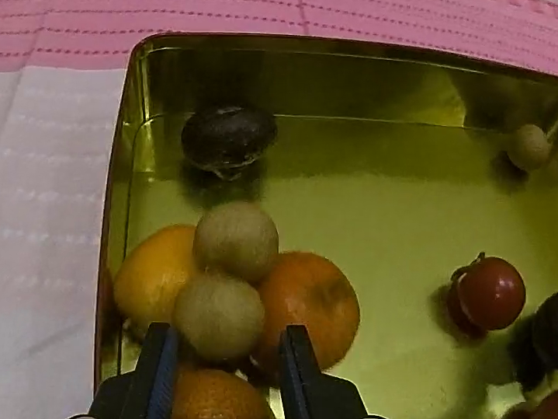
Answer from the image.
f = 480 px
To bring the dark fruit at (487, 288) toward the tan fruit at (237, 239), should the gripper drag it rightward in the image?
no
From the camera's view, would pushing the tan fruit at (237, 239) on its left side make it slide toward the dark fruit at (487, 288)?
yes
